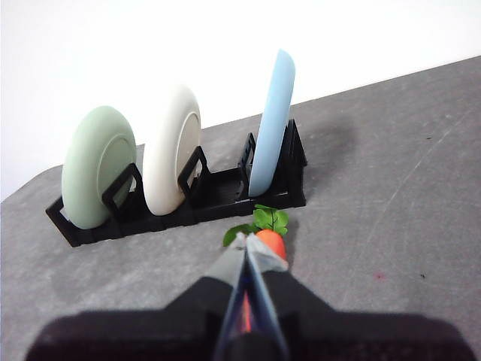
Operator: Which half of the photo would a careless crop have to discard to lose the plate @ (102, 150), right or left? Format: JSON
Robot: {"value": "left"}
Operator: If you guide a person facing the camera toward the plate @ (102, 150) by clock directions, with 12 straight ahead, is it closer to 3 o'clock or 9 o'clock? Format: JSON
Robot: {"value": "3 o'clock"}
